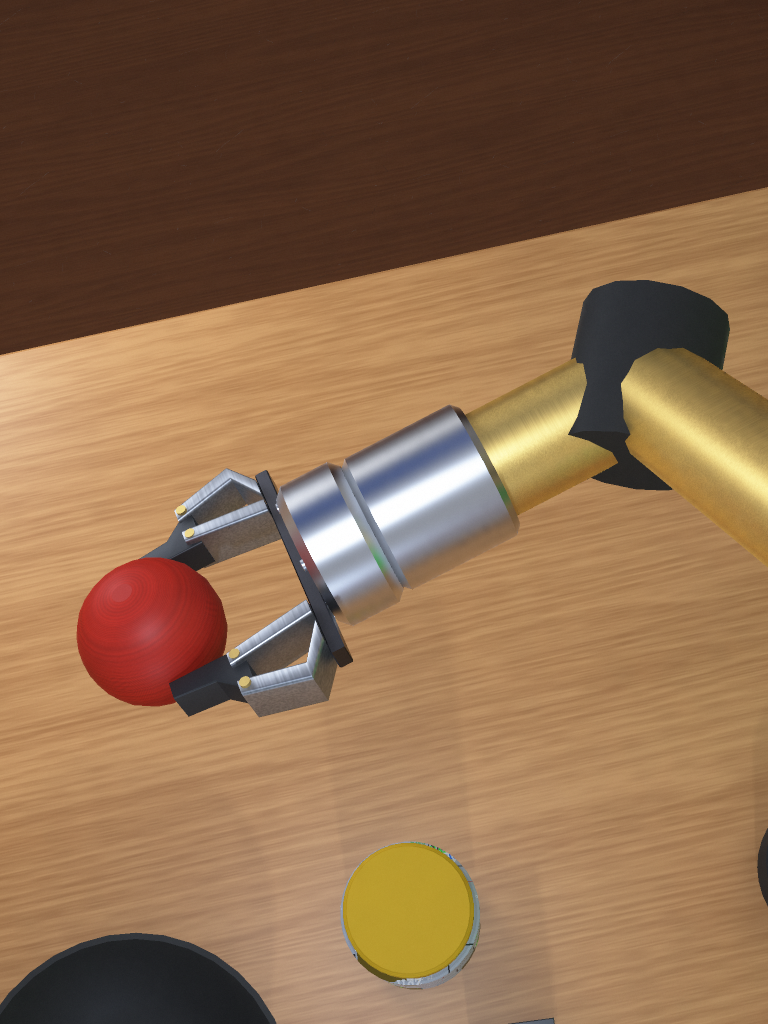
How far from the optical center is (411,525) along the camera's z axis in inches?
24.32

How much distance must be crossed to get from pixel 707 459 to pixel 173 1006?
0.433 m

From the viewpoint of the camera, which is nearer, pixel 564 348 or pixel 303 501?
pixel 303 501

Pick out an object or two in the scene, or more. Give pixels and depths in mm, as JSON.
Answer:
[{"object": "jar", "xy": [411, 915], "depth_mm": 732}]

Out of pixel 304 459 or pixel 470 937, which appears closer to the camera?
pixel 470 937

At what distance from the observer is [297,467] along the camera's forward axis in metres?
0.907

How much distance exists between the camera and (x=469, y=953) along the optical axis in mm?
761

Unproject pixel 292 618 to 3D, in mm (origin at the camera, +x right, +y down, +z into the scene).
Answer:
(-36, 42, 618)

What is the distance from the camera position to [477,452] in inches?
24.31

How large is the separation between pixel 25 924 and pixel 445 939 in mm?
244

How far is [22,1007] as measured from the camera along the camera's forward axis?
78.5 centimetres

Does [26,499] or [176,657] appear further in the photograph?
[26,499]

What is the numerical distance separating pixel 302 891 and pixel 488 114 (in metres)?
1.389

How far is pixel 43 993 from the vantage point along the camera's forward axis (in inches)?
31.11

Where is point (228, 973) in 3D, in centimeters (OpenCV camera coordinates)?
(-7.6, 22.6, 77.5)

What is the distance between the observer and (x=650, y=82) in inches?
79.36

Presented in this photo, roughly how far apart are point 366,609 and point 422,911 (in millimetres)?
179

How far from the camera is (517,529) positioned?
0.638 m
